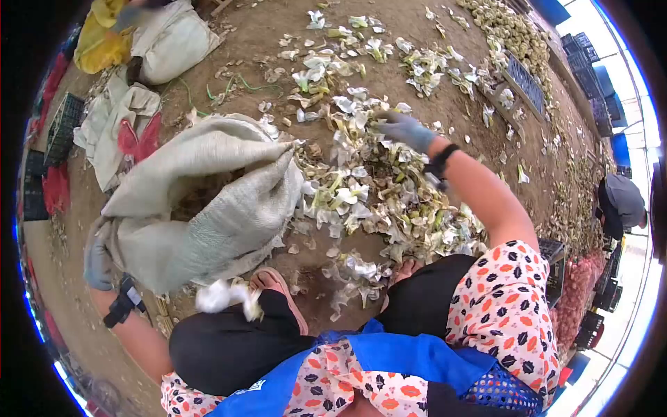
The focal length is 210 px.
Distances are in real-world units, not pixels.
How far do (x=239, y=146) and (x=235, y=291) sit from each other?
229 millimetres

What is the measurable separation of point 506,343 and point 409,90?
2.483 ft

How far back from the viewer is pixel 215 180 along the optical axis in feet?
1.400

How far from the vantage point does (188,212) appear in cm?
37.7

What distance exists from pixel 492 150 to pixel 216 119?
949 millimetres

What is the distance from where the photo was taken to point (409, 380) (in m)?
0.124

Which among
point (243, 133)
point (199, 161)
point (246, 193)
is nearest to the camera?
point (199, 161)

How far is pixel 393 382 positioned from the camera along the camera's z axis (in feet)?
0.415

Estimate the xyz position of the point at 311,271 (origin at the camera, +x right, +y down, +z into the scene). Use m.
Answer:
(-0.092, 0.180, 0.606)

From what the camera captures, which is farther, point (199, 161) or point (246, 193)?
point (246, 193)

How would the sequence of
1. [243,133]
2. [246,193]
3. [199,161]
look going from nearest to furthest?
[199,161] → [246,193] → [243,133]

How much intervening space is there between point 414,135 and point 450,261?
247 millimetres

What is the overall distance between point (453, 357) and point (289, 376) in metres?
0.163

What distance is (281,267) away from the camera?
0.593m

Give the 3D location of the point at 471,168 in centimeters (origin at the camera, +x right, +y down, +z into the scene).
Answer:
(21.8, -7.1, 31.2)

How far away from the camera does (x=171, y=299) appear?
565 millimetres

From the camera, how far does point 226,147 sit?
0.295 meters

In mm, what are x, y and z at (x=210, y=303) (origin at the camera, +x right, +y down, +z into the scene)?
(-176, 123, 223)

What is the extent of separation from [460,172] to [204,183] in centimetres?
52.6

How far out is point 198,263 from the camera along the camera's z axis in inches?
11.93

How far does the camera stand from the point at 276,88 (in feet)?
1.932

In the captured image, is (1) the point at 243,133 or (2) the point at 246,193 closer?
(2) the point at 246,193
